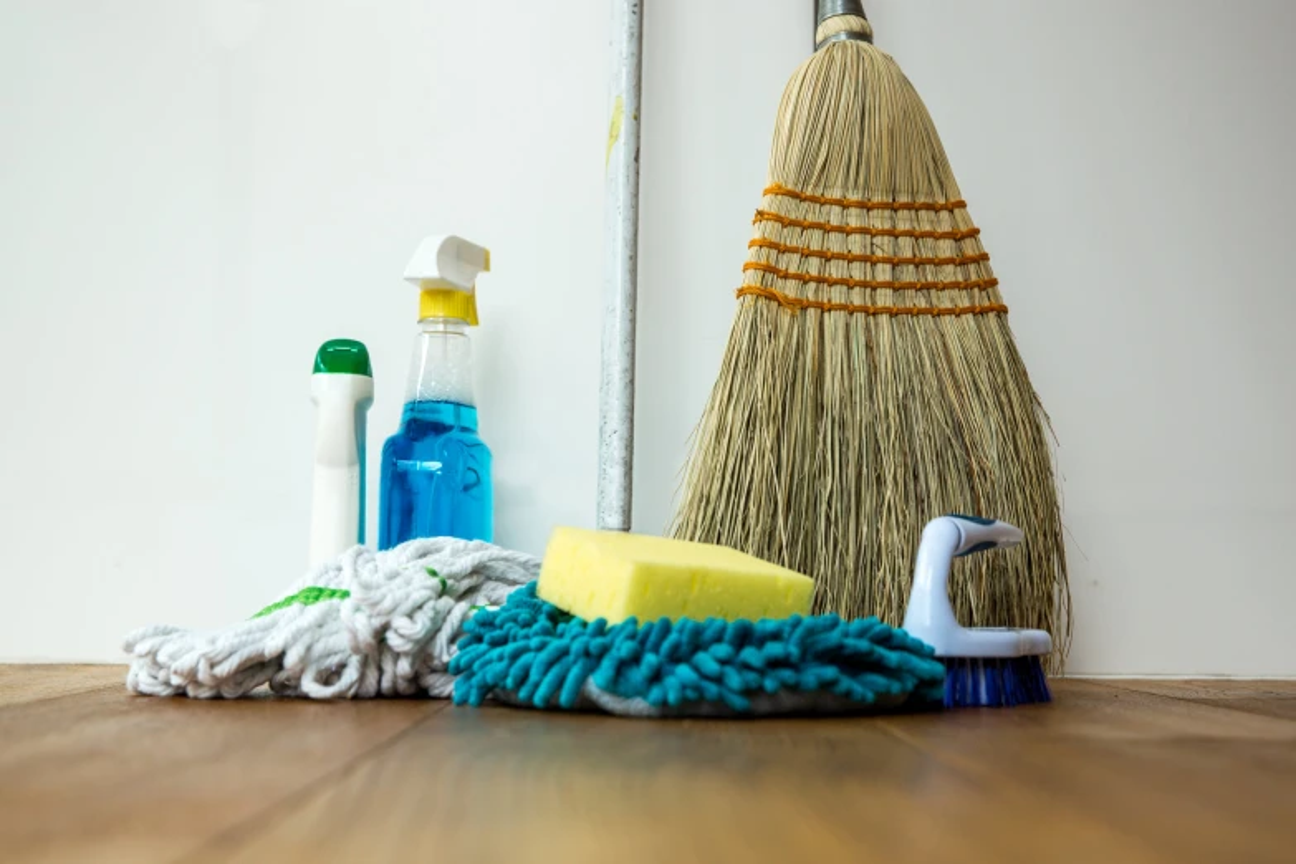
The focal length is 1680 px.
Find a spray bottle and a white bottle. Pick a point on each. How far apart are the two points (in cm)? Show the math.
Spray bottle: at (441, 409), depth ≈ 139.0 cm
White bottle: at (340, 446), depth ≈ 135.8 cm
Offset in the image plane ≈ 8.3 cm
Depth offset = 139.0 − 135.8 = 3.2 cm
Straight-line distance = √(offset in the image plane² + depth offset²) = √(8.3² + 3.2²) = 8.9 cm
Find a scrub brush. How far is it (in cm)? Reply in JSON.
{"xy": [974, 646], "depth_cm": 110.2}
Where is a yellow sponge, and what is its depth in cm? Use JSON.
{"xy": [662, 578], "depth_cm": 104.1}
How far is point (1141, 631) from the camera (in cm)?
149.1
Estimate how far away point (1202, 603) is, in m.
1.499
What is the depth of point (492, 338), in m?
1.512
